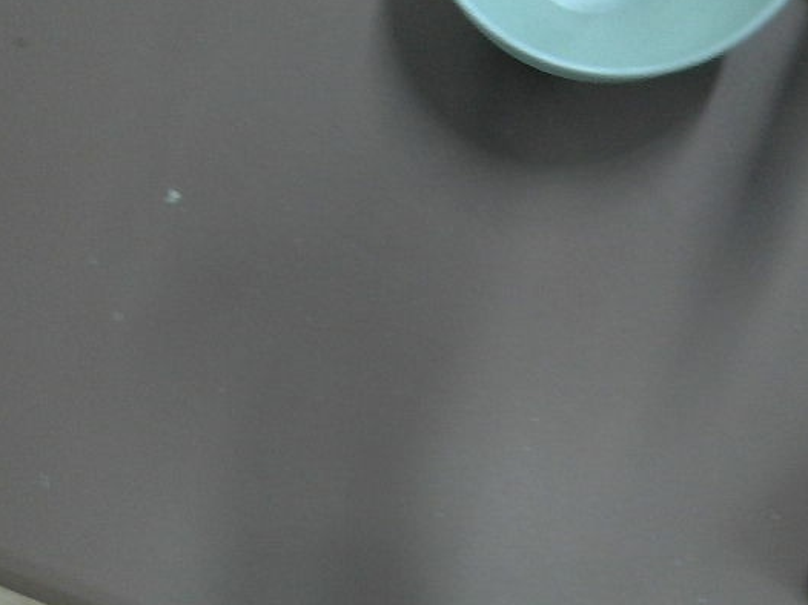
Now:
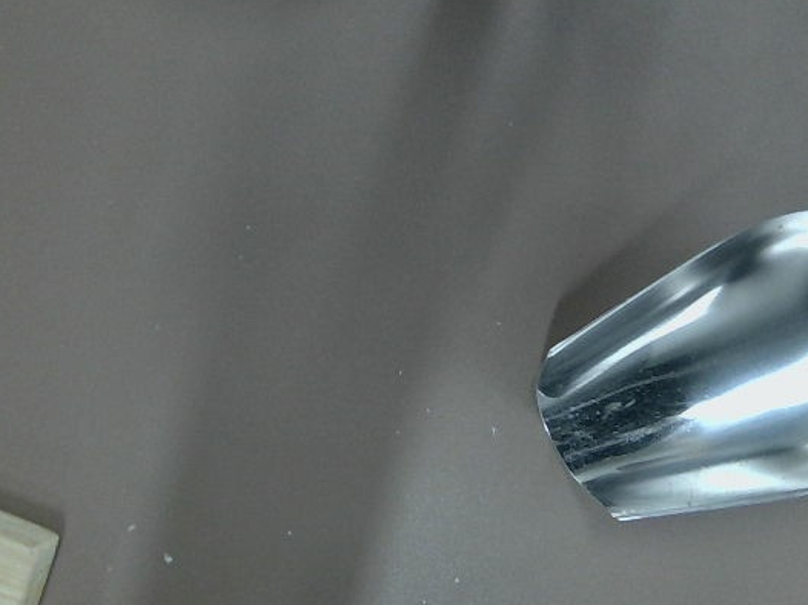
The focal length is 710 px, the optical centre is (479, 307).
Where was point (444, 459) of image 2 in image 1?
out of view
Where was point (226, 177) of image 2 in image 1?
[519, 367]
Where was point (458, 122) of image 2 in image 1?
[750, 325]
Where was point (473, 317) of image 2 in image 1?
[752, 512]
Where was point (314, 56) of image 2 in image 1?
[613, 255]
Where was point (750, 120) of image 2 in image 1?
out of view
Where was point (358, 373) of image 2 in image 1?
[636, 562]
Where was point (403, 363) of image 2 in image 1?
[680, 554]
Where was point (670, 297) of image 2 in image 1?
out of view
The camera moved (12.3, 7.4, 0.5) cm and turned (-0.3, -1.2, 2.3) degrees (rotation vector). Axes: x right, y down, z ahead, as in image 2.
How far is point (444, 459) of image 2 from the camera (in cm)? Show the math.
Same point in image 1: out of view, so can't triangulate
Estimated depth: about 28.8 cm
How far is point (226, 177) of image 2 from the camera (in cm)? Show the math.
Same point in image 1: (519, 367)
Lens distortion: small
Corrected for the turn = (519, 367) rotated by (0.3, 1.2, -2.3) degrees = (536, 361)
Shift in x = 536 - 226 = 310 px
Pixels from centre = 536 - 479 = 57 px
Depth = (focal length * move right - pixels from centre * move ahead) / shift = (710 * 12.3 - 57 * 0.5) / 310 = (8733 - 28.5) / 310 = 8704.5 / 310 = 28.1 cm
